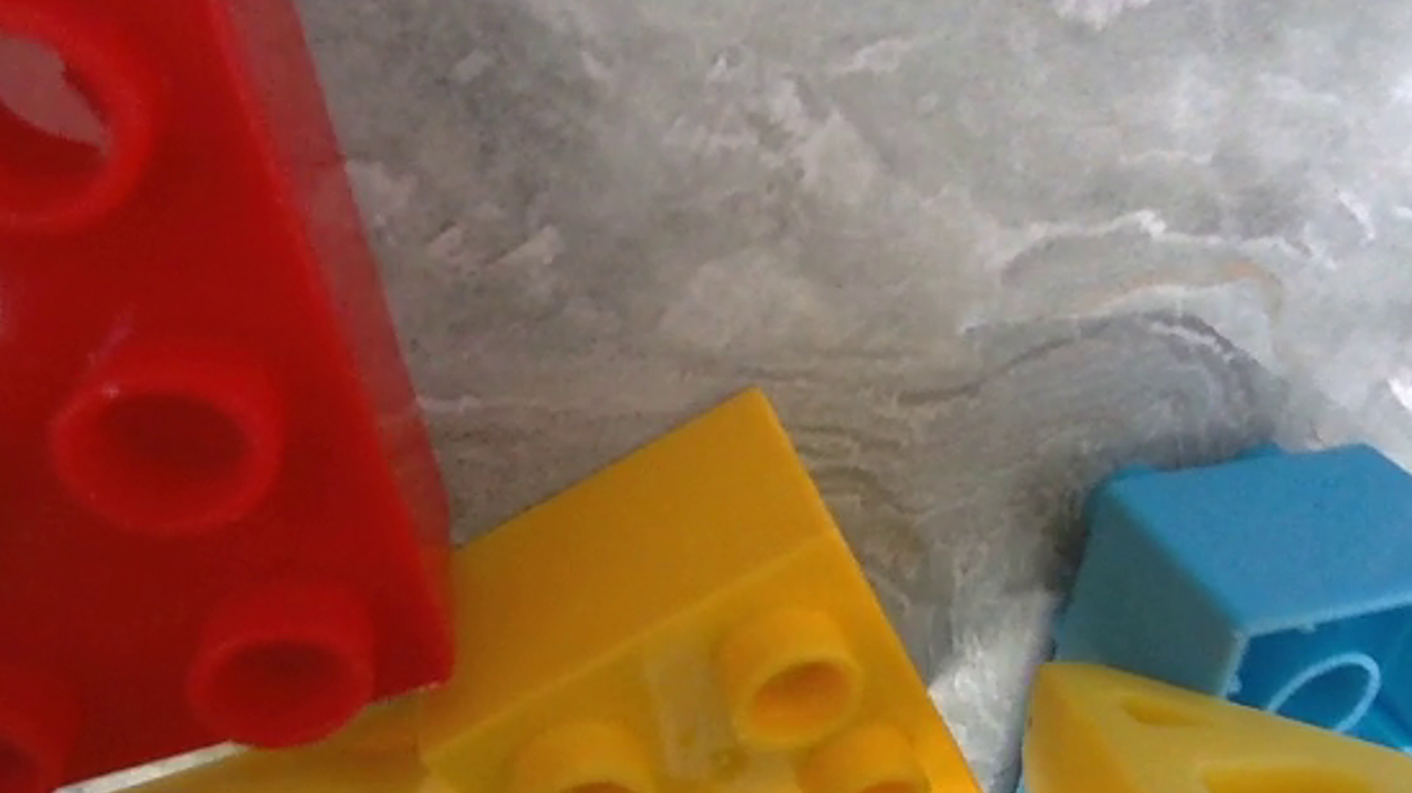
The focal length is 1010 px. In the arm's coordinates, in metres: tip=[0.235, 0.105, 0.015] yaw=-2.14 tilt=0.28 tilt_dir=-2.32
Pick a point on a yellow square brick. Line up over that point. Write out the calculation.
Yellow square brick: at (707, 722)
Spot straight below the gripper: (772, 716)
Error right in the picture ≈ -0.009 m
Error up in the picture ≈ 0.017 m
Picture right, in the arm's axes = (cos(yaw), sin(yaw)) = (cos(-2.14), sin(-2.14)) = (-0.539, -0.842)
Picture up, in the arm's axes = (-sin(yaw), cos(yaw)) = (0.842, -0.539)
Move = error right × picture right + error up × picture up = -0.009 × (-0.539, -0.842) + 0.017 × (0.842, -0.539) = (0.019, -0.002) m
New position = tip + move = (0.235, 0.105) + (0.019, -0.002) = (0.254, 0.103) m
Distance to move = √(0.019² + (-0.002)²) = 0.019 m
Lined up already (within 0.02 m)? 0.019 < 0.02, so yes
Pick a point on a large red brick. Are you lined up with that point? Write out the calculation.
Large red brick: at (142, 311)
Spot straight below the gripper: (772, 716)
Error right in the picture ≈ -0.034 m
Error up in the picture ≈ 0.055 m
Picture right, in the arm's axes = (cos(yaw), sin(yaw)) = (cos(-2.14), sin(-2.14)) = (-0.539, -0.842)
Picture up, in the arm's axes = (-sin(yaw), cos(yaw)) = (0.842, -0.539)
Move = error right × picture right + error up × picture up = -0.034 × (-0.539, -0.842) + 0.055 × (0.842, -0.539) = (0.065, -0.001) m
New position = tip + move = (0.235, 0.105) + (0.065, -0.001) = (0.300, 0.104) m
Distance to move = √(0.065² + (-0.001)²) = 0.065 m
Lined up (within 0.02 m)? 0.065 ≥ 0.02, so no
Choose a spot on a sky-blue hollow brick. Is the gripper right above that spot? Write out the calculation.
Sky-blue hollow brick: at (1297, 581)
Spot straight below the gripper: (772, 716)
Error right in the picture ≈ 0.042 m
Error up in the picture ≈ 0.018 m
Picture right, in the arm's axes = (cos(yaw), sin(yaw)) = (cos(-2.14), sin(-2.14)) = (-0.539, -0.842)
Picture up, in the arm's axes = (-sin(yaw), cos(yaw)) = (0.842, -0.539)
Move = error right × picture right + error up × picture up = 0.042 × (-0.539, -0.842) + 0.018 × (0.842, -0.539) = (-0.007, -0.045) m
New position = tip + move = (0.235, 0.105) + (-0.007, -0.045) = (0.228, 0.060) m
Distance to move = √((-0.007)² + (-0.045)²) = 0.046 m
Lined up (within 0.02 m)? 0.046 ≥ 0.02, so no
